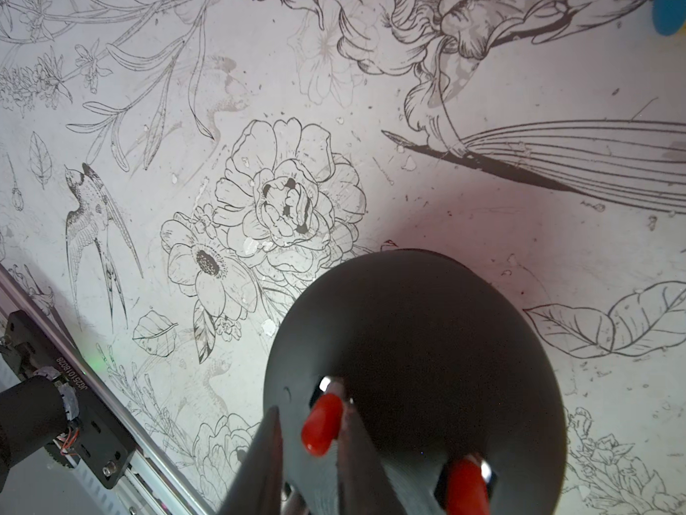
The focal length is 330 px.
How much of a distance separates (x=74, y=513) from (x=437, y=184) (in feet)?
1.718

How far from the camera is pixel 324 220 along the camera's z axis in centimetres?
21.3

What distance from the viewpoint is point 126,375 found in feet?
1.004

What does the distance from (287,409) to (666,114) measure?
0.196 metres

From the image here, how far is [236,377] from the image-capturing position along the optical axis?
0.863 ft

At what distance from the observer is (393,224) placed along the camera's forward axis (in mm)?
201

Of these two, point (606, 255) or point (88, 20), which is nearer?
point (606, 255)

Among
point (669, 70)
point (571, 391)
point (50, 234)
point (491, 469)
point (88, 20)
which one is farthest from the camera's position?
point (50, 234)

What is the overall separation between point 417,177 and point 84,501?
0.485 metres

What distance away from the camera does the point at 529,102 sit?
0.555 ft

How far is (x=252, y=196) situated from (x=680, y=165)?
8.62 inches

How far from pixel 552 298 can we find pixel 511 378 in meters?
0.097

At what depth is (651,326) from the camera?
17.7cm

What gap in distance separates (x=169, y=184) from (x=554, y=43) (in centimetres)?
25.0

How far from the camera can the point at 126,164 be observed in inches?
9.93

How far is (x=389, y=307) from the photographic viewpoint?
0.386ft

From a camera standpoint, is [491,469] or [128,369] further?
[128,369]

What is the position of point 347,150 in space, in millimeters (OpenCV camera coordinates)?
(2, -60, 199)

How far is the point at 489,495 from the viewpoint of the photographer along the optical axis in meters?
0.100

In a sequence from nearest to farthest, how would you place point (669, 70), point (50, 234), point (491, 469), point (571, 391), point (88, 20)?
point (491, 469), point (669, 70), point (571, 391), point (88, 20), point (50, 234)

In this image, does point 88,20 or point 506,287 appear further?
point 88,20

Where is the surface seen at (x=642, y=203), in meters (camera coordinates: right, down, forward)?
(0.135, -0.024, 0.167)

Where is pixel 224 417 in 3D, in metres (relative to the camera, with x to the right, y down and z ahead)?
(-0.100, 0.123, 0.276)
